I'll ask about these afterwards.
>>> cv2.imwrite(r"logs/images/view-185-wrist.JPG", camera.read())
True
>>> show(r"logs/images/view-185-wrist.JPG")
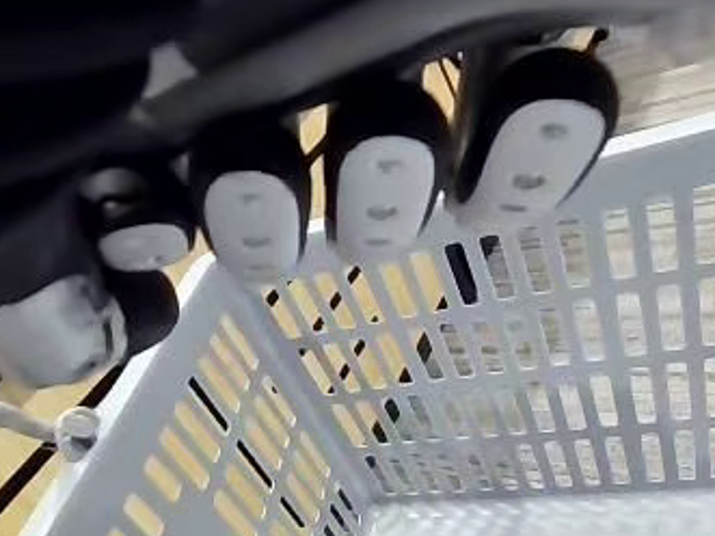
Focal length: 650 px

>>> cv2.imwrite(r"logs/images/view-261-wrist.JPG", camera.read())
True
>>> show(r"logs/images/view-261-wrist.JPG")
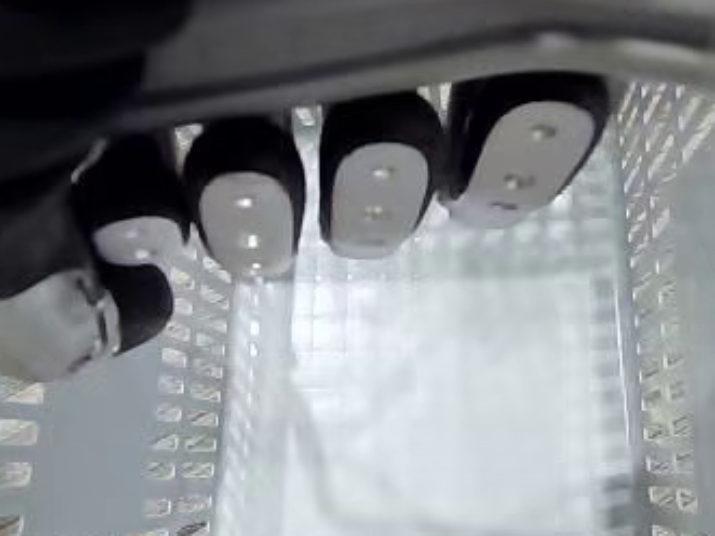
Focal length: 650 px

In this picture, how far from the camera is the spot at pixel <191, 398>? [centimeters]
Around 33.2 cm.
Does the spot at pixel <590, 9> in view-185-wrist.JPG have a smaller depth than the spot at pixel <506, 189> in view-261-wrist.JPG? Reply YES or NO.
YES.
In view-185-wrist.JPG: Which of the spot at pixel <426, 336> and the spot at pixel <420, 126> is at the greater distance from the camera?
The spot at pixel <426, 336>.
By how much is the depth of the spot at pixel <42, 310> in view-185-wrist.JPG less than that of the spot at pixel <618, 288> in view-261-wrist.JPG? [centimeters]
29.8 cm.
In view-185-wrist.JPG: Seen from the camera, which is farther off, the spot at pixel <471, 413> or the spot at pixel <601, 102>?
The spot at pixel <471, 413>.
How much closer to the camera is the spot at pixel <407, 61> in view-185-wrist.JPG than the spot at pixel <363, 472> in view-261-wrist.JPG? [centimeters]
28.7 cm.
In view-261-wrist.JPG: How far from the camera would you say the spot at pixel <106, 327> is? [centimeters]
Around 9.7 cm.
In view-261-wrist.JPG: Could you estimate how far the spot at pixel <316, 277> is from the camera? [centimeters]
Around 39.4 cm.
